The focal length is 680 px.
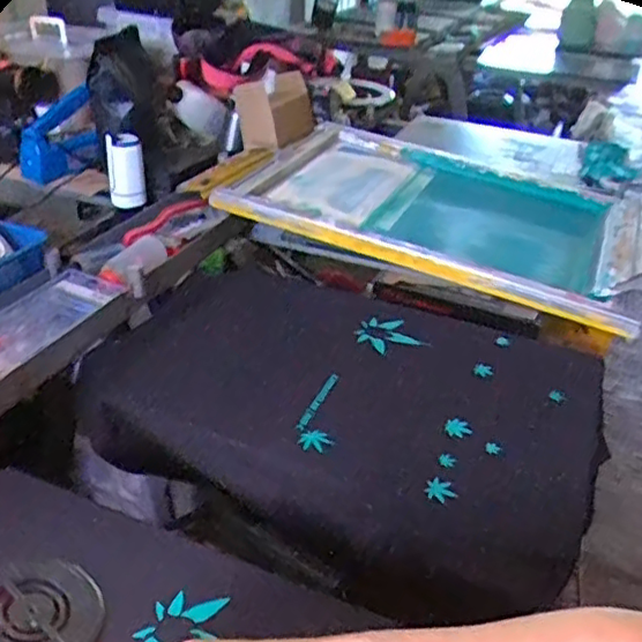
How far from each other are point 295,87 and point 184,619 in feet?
4.667

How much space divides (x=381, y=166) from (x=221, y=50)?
26.48 inches

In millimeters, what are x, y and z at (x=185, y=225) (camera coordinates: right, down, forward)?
(-271, -190, 1368)

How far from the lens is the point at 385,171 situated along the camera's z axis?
4.946 ft

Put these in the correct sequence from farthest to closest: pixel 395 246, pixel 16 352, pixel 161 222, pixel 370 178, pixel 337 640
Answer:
1. pixel 370 178
2. pixel 161 222
3. pixel 395 246
4. pixel 16 352
5. pixel 337 640

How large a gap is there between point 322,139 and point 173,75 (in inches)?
23.11

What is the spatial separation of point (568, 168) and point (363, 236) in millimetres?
815

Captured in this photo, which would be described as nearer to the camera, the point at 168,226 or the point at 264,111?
the point at 168,226

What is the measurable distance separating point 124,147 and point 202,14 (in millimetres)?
960

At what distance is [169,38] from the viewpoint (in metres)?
1.991

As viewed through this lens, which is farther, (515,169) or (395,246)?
(515,169)

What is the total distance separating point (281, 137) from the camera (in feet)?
5.901

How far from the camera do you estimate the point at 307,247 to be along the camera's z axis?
4.461ft

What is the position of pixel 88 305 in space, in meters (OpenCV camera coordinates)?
(-0.361, -0.024, 1.063)

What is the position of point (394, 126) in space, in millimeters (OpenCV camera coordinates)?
(221, -587, 2065)

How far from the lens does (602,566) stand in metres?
1.837

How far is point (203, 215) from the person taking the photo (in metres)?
1.368

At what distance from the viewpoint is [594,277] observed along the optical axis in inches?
52.59

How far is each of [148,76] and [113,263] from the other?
645 mm

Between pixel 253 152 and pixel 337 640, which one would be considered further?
pixel 253 152

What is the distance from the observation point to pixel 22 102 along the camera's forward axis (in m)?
1.631

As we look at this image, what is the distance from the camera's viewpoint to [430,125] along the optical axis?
2068 mm

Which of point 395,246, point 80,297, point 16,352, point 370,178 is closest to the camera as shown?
point 16,352
